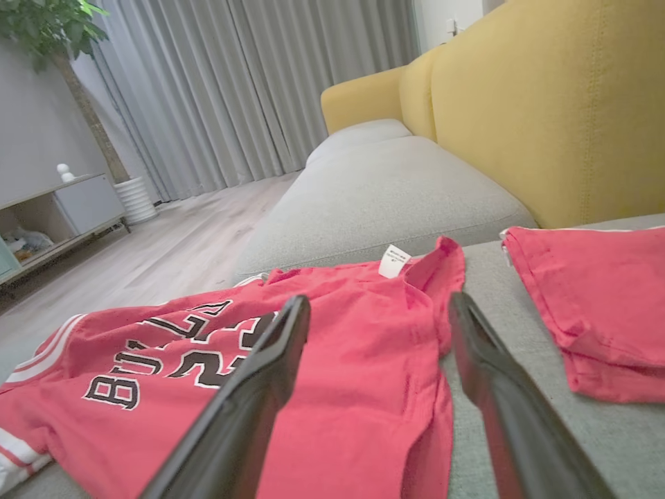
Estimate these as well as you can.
[request] Which is at less depth: the spot at (296, 100) or the spot at (598, 258)?
[reply] spot at (598, 258)
[request] Which is further off, the spot at (473, 213) or the spot at (335, 117)?
[reply] spot at (335, 117)
[request] Find the distance between the spot at (215, 467) and the camera. Give it in centimeters. Digits only.
[reply] 6.1
[request] Depth-wise, which is further back, the spot at (600, 107) or the spot at (280, 39)?
[reply] spot at (280, 39)
